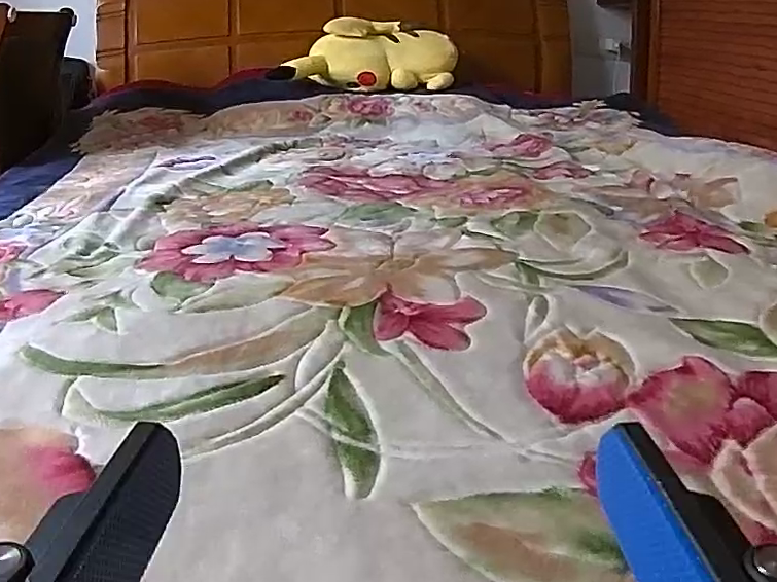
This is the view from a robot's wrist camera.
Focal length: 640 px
Roughly where is the yellow plush toy relative to the camera, in inches? Use x right, y down, z forward for the axes and give x, y, z.
Answer:
(-3.1, -21.4, 60.1)
